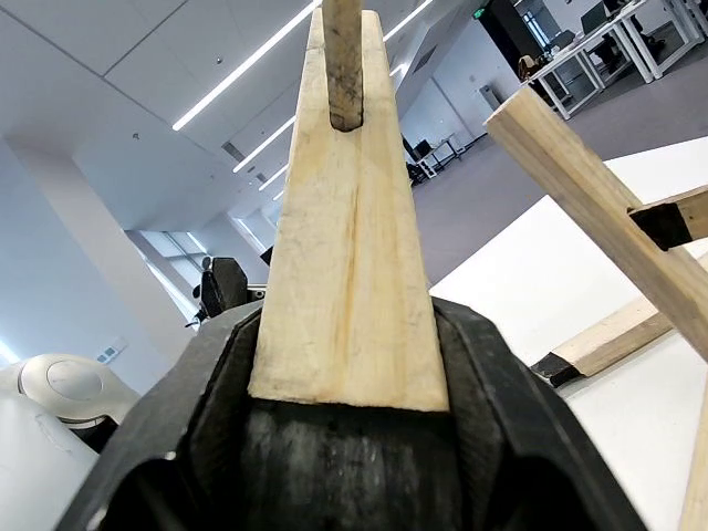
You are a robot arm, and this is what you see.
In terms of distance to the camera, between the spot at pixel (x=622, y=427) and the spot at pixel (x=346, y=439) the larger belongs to the spot at pixel (x=622, y=427).
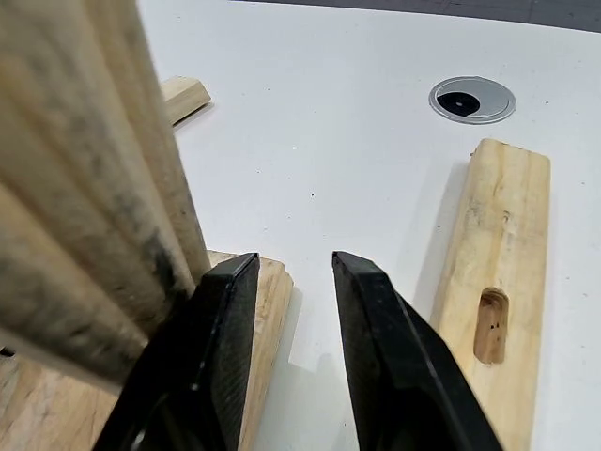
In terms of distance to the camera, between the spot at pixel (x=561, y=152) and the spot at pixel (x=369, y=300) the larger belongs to the spot at pixel (x=561, y=152).
